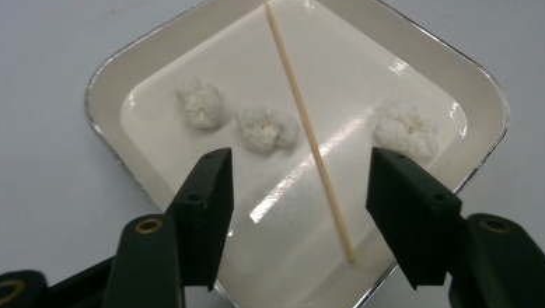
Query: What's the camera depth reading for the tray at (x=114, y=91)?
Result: About 5.7 inches
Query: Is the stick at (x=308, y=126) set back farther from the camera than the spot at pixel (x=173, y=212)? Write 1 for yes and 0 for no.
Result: 1
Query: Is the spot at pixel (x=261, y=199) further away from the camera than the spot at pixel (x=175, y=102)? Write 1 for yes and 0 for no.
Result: 0
